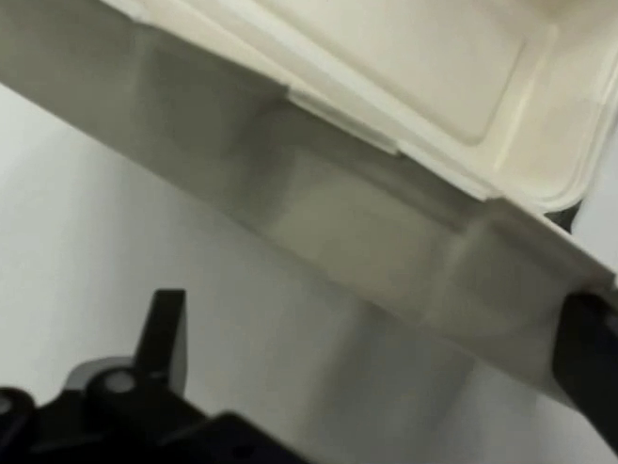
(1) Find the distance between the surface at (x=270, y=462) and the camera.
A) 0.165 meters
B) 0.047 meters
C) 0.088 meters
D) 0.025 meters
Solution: C
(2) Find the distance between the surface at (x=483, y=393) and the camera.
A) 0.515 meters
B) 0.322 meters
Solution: B
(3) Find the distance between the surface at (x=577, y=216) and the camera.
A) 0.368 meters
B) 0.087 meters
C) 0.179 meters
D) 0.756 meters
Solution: A
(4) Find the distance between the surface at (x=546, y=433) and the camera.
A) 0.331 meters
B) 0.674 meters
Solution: A
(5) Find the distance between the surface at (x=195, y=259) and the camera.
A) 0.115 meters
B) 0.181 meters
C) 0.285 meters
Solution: C
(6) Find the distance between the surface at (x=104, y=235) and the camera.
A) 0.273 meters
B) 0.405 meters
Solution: A
